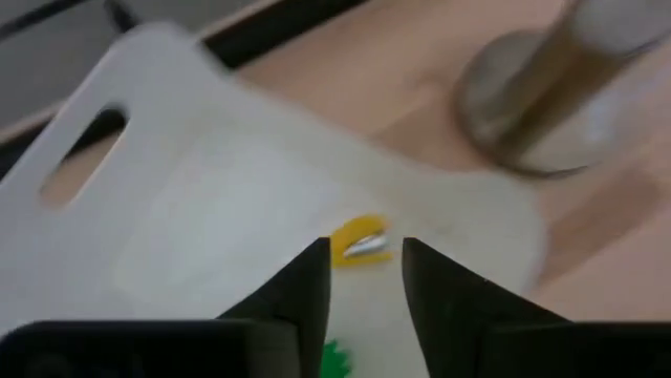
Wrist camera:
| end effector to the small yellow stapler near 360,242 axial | 8 centimetres. |
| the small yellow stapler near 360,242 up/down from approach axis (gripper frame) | 4 centimetres down. |
